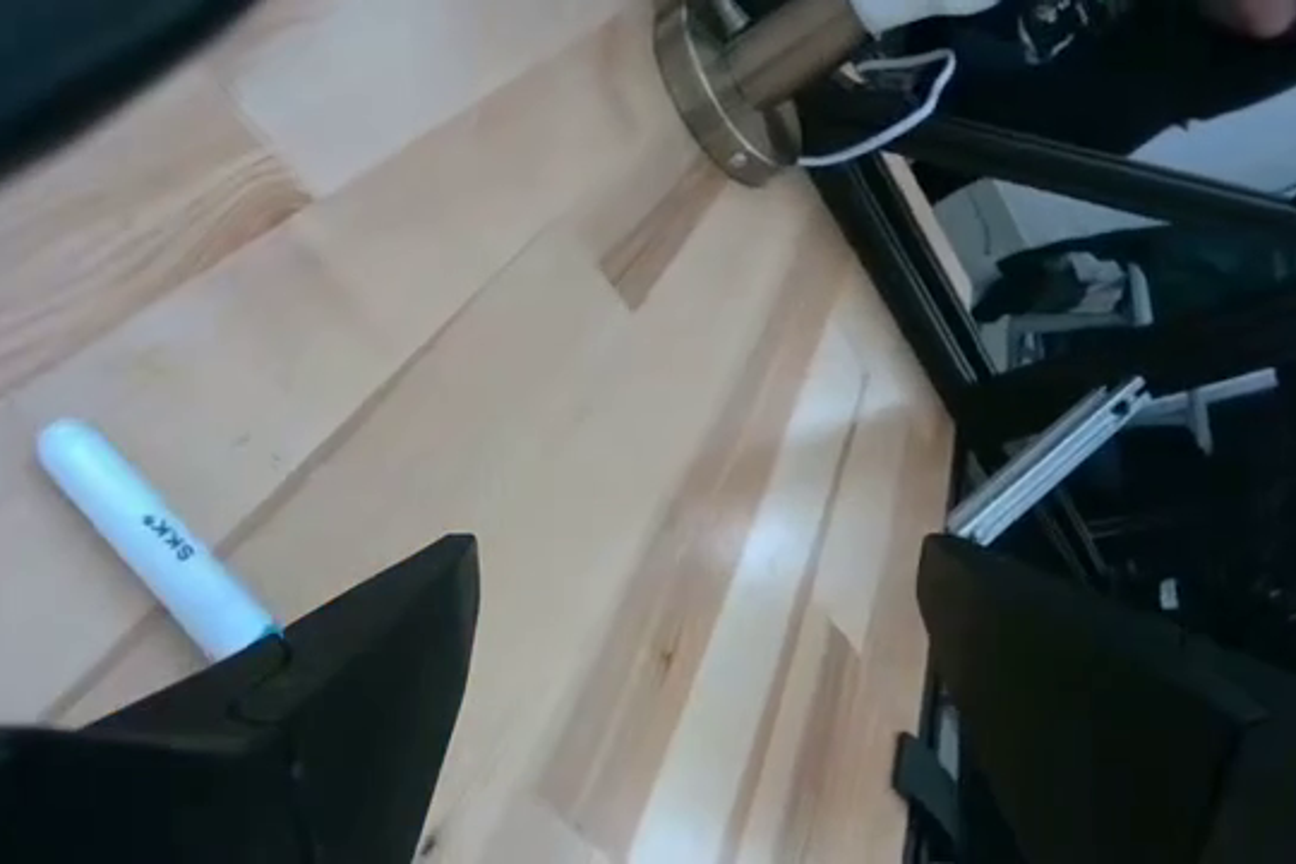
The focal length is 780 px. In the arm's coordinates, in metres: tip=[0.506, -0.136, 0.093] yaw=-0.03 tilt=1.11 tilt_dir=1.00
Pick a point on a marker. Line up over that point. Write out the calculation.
Marker: pixel (157, 538)
Where the gripper would land: (356, 684)
Gap right in the picture ~ -0.049 m
Gap up in the picture ~ 0.017 m
Picture right, in the arm's axes = (cos(yaw), sin(yaw)) = (cos(-0.03), sin(-0.03)) = (1.000, -0.030)
Picture up, in the arm's axes = (-sin(yaw), cos(yaw)) = (0.030, 1.000)
Move = gap right * picture right + gap up * picture up = -0.049 * (1.000, -0.030) + 0.017 * (0.030, 1.000) = (-0.048, 0.018) m
Goal = tip + move = (0.506, -0.136) + (-0.048, 0.018) = (0.458, -0.118) m
Distance to move = sqrt((-0.048)**2 + 0.018**2) = 0.051 m
Lined up to begin with (within 0.02 m)? 0.051 >= 0.02, so no
